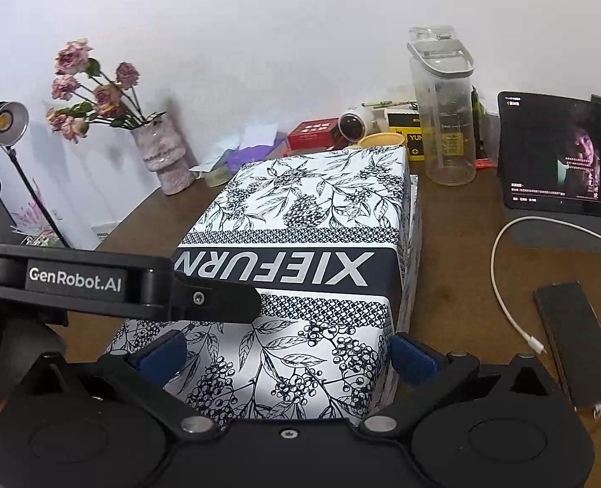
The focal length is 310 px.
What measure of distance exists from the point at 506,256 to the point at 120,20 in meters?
0.956

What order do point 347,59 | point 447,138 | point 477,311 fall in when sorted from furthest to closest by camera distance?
point 347,59 > point 447,138 > point 477,311

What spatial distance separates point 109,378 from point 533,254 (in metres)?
0.421

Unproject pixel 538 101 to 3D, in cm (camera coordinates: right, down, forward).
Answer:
(34.1, -21.1, 31.9)

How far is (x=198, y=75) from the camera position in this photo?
619 mm

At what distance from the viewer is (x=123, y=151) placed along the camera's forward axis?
3.124 feet

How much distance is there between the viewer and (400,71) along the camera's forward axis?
0.561m

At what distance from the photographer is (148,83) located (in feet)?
2.167

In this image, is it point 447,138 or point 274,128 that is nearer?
point 447,138

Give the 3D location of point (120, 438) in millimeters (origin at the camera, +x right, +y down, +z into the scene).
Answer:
(-33, 35, 42)

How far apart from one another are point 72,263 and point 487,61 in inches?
28.26

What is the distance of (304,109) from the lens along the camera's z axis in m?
0.641

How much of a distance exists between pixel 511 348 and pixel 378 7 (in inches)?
24.93

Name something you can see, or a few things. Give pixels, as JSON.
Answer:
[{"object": "tablet", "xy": [565, 157]}]

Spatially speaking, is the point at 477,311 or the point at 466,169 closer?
the point at 477,311

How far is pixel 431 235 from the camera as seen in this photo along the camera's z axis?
395 millimetres

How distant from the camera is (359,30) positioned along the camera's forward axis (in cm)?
52.5

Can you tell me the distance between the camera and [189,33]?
547mm
